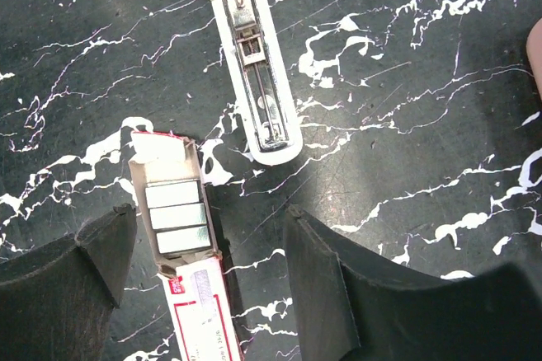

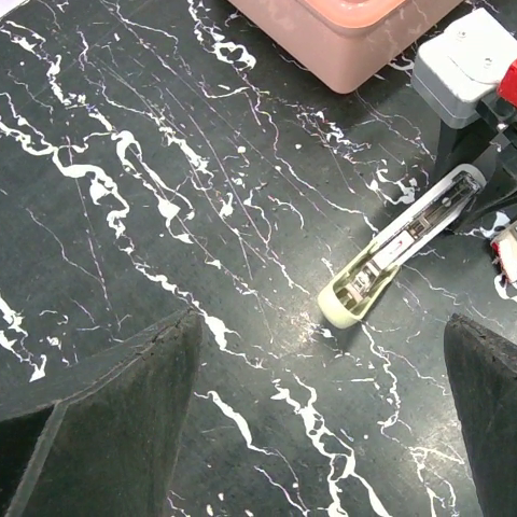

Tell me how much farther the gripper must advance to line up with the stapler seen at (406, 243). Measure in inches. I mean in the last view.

around 5.9in

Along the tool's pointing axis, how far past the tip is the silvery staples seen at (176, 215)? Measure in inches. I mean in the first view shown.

around 1.3in

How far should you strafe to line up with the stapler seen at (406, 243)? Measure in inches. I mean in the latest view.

right 2.4in

